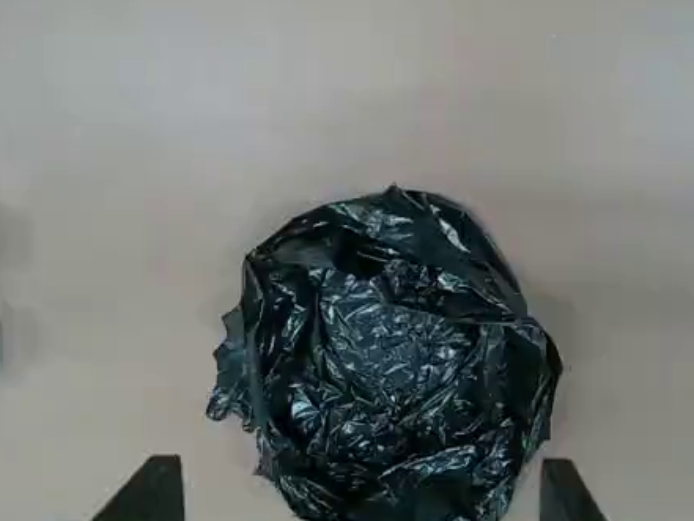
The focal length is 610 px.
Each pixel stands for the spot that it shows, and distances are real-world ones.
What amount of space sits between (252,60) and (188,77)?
0.065 m

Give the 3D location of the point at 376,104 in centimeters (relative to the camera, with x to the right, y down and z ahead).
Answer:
(3.0, -15.1, 59.4)

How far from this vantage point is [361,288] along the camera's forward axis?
62.4 cm

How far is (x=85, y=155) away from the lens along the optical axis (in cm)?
62.9

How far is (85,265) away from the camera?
2.141 ft

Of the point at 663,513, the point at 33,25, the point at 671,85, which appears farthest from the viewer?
the point at 663,513

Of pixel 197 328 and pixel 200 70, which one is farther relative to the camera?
pixel 197 328

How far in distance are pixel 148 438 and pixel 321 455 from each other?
193mm

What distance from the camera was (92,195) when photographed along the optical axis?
63.7 centimetres

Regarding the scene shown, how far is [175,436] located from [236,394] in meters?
0.093

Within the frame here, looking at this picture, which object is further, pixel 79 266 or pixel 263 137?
pixel 79 266

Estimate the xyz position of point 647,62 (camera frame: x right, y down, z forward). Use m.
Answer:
(0.288, -0.191, 0.564)

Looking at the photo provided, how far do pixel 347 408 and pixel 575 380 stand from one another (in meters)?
0.246

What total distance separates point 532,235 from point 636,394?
0.212 metres

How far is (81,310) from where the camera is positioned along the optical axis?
2.176ft

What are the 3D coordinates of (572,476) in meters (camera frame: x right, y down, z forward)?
(0.048, 0.046, 0.125)

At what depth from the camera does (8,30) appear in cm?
61.2

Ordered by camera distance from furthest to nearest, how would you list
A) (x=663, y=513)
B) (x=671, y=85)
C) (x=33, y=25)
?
(x=663, y=513), (x=33, y=25), (x=671, y=85)

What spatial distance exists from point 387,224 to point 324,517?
1.031 ft

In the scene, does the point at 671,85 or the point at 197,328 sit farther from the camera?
the point at 197,328

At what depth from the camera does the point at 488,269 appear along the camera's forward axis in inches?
21.51

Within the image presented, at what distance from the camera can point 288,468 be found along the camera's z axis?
64.3cm

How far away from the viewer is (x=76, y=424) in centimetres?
69.1
